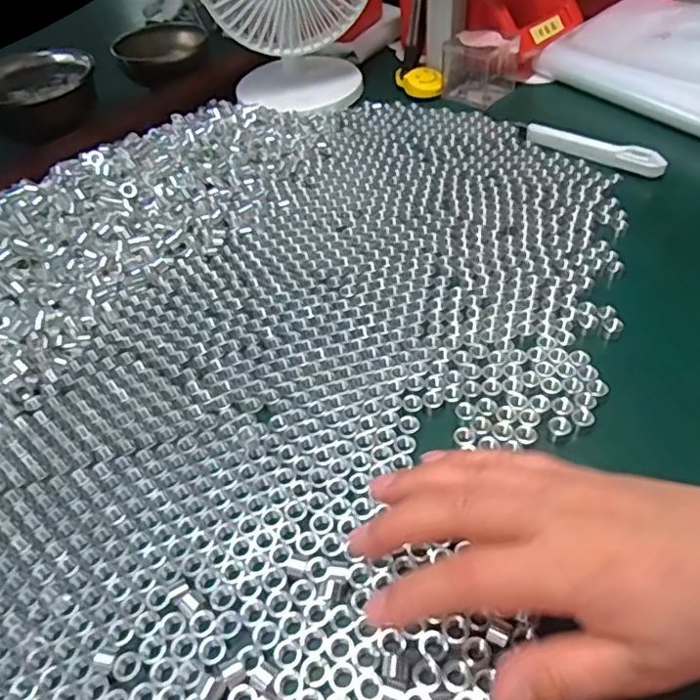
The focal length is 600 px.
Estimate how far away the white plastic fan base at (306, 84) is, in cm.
63.9
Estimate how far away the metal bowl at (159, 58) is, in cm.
68.7
